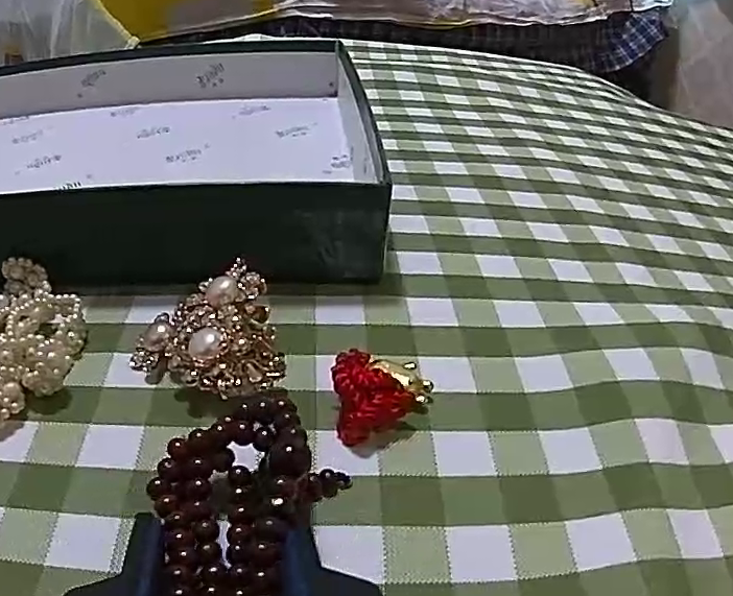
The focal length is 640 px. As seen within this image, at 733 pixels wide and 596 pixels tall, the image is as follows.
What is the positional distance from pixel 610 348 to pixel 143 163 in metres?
0.215

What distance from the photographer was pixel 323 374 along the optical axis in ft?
0.560

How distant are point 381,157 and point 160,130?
16.2 centimetres

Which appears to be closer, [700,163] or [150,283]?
[150,283]

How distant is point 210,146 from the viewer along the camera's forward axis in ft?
0.974

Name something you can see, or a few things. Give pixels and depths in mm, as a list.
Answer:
- dark green open box (49, 249): 187 mm

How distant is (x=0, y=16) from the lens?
2.234ft

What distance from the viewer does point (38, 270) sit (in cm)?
18.5

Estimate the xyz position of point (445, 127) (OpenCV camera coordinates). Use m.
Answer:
(0.046, -0.094, 0.345)

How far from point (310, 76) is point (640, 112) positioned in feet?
0.803

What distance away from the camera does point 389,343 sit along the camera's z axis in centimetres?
18.3

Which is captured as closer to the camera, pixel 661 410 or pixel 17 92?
pixel 661 410

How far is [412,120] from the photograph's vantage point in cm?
35.2

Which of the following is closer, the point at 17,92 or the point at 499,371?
the point at 499,371

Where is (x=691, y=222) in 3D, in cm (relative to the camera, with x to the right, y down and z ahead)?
(15.9, -4.0, 28.0)

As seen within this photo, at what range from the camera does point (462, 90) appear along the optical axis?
0.408 m

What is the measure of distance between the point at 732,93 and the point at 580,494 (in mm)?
1635

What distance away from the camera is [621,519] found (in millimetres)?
136
